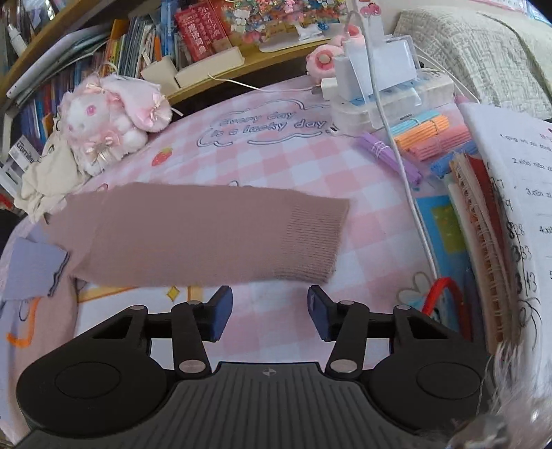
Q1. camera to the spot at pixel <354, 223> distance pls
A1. 18.6 cm

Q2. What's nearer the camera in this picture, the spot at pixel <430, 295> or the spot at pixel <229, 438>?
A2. the spot at pixel <229, 438>

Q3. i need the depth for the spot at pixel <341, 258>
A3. 17.3 cm

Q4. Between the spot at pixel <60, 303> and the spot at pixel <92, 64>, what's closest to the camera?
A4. the spot at pixel <60, 303>

